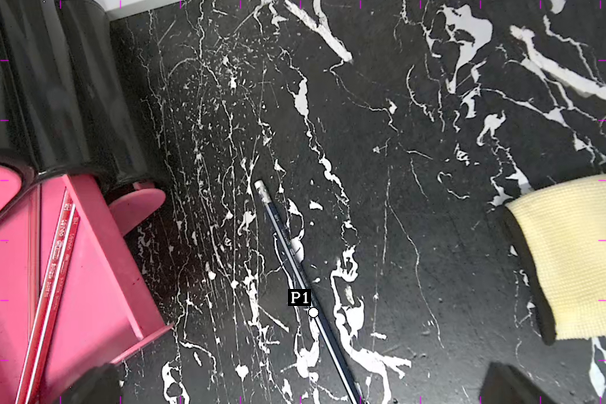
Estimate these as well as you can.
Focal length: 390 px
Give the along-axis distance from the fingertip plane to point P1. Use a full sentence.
The gripper's remaining advance to be level with point P1 is 14 centimeters.
